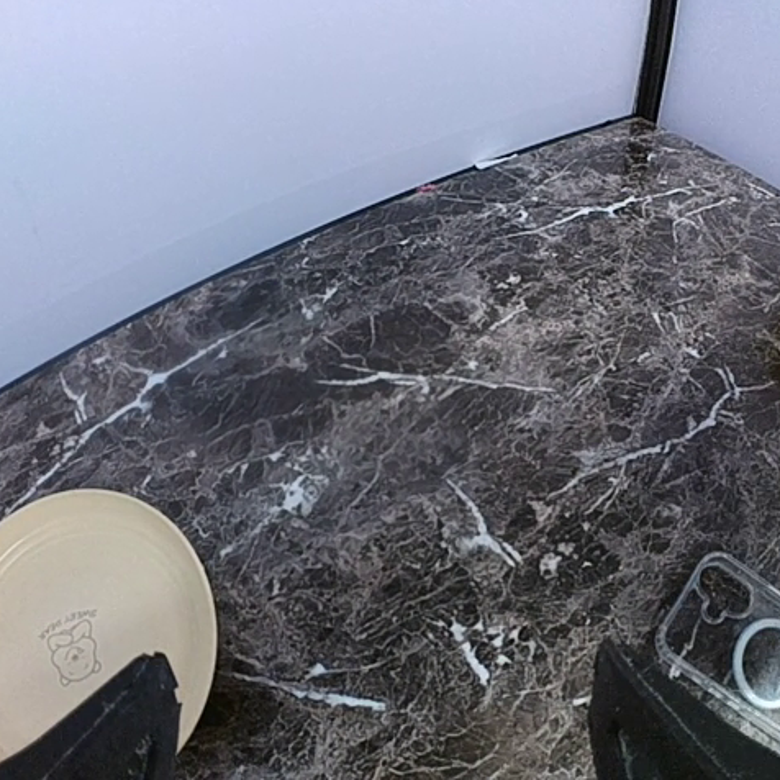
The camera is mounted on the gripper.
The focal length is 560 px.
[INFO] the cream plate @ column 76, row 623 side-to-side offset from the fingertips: 0.183 meters to the left
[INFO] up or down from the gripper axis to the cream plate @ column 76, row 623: down
